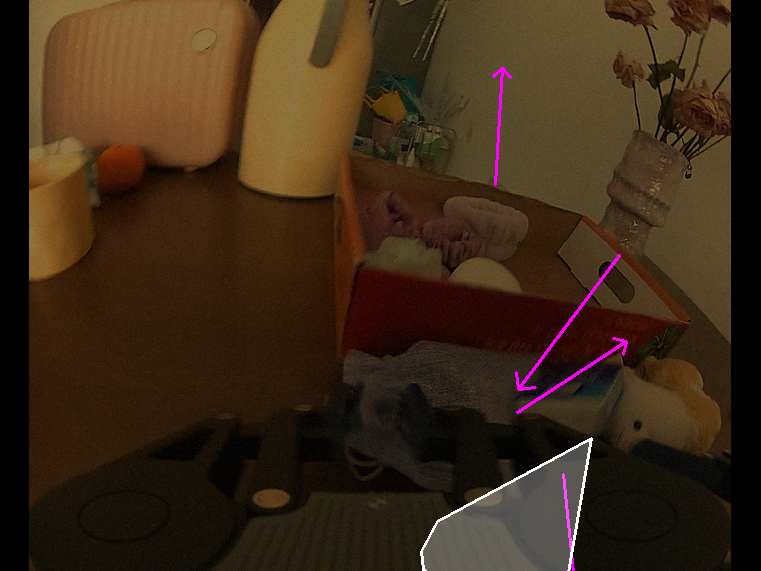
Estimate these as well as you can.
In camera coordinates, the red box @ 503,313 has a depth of 8.0 inches.
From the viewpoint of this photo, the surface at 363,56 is 13.6 inches away.
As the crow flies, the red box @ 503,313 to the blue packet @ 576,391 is 2.5 inches.
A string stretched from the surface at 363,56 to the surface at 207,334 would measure 12.9 inches.
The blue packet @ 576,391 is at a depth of 7.0 inches.
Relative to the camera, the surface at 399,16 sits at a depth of 89.3 inches.
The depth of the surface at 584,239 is 16.5 inches.
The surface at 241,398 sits 7.0 inches from the camera.
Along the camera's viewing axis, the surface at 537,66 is 47.0 inches out.
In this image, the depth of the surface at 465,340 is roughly 8.4 inches.
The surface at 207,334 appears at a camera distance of 8.2 inches.
